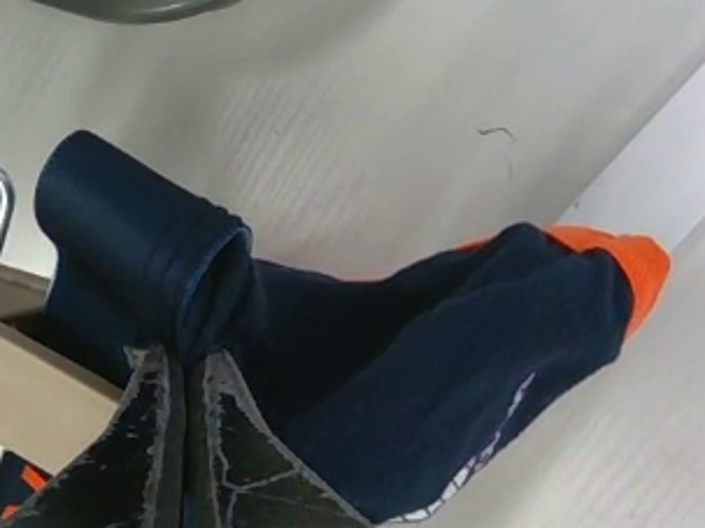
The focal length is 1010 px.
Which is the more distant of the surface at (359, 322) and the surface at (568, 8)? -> The surface at (568, 8)
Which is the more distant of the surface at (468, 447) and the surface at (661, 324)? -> The surface at (661, 324)
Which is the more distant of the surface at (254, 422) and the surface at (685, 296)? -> The surface at (685, 296)
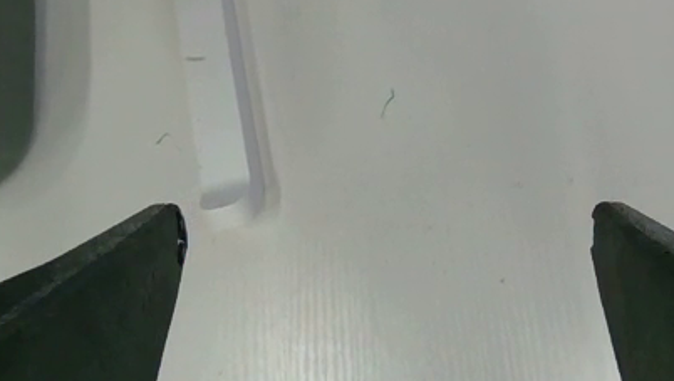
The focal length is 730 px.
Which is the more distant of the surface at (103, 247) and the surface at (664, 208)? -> The surface at (664, 208)
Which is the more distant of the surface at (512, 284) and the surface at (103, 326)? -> The surface at (512, 284)
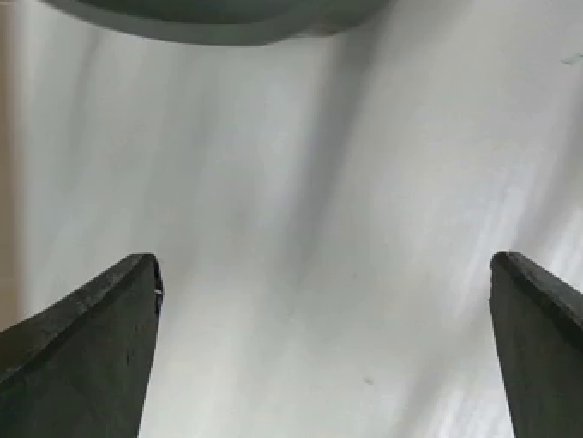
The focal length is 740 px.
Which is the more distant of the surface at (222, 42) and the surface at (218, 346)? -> The surface at (218, 346)
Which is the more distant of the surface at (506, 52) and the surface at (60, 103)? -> The surface at (60, 103)
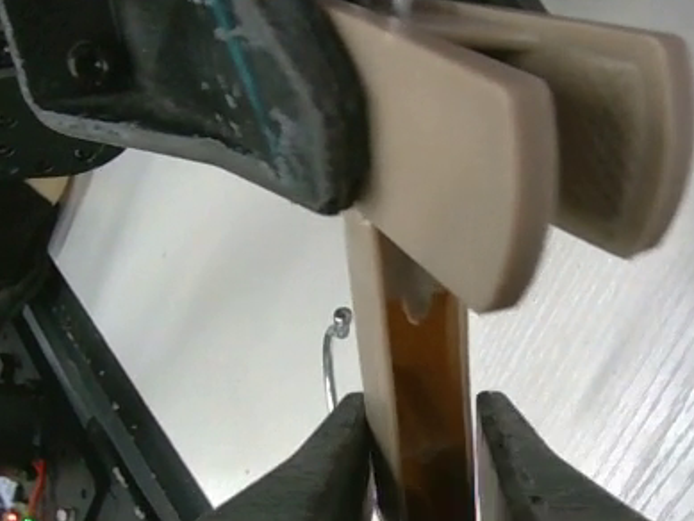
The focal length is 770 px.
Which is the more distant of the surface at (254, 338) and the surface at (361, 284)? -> The surface at (254, 338)
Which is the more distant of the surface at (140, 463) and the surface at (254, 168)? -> The surface at (140, 463)
